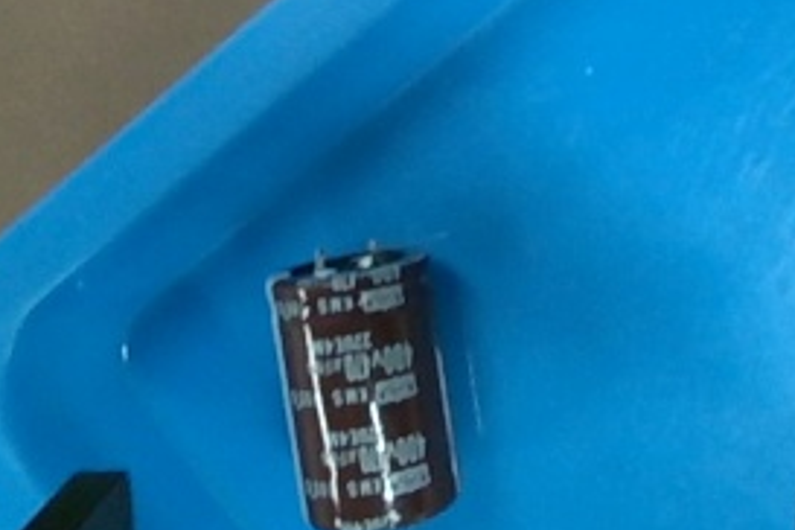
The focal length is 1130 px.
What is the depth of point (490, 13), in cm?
21.6
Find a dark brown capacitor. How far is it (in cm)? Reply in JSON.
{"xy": [362, 368], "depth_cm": 19.5}
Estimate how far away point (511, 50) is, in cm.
21.8
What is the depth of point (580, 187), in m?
0.218
